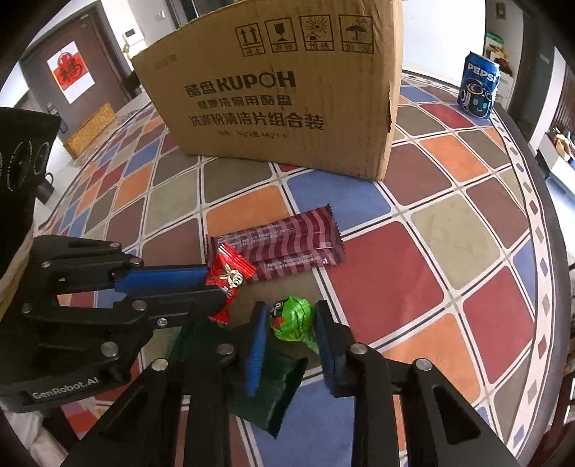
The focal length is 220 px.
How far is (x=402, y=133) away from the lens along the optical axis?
199mm

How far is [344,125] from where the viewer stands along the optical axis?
12.9cm

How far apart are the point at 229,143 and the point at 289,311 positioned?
168 millimetres

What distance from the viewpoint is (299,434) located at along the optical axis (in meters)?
0.09

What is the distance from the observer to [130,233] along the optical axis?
194mm

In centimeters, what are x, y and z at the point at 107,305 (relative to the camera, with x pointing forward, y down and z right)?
(15.6, 5.6, -17.9)

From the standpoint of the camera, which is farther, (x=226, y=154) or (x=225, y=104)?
(x=226, y=154)

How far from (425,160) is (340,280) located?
149 millimetres

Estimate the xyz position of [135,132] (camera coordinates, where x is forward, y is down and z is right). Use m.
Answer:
(0.368, -0.268, -0.361)

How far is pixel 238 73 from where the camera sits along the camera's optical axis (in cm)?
11.5

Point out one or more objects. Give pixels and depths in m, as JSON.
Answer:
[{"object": "brown cardboard box", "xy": [280, 90], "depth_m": 0.120}, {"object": "round green lollipop", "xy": [293, 318], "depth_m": 0.106}]

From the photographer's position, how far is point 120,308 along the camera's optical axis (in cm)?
7.2

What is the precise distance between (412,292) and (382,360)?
70 mm

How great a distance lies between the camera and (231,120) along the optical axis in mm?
161

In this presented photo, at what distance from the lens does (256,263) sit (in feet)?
0.46

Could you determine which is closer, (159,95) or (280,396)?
(280,396)

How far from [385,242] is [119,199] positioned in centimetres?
32.2

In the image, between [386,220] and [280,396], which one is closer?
[280,396]
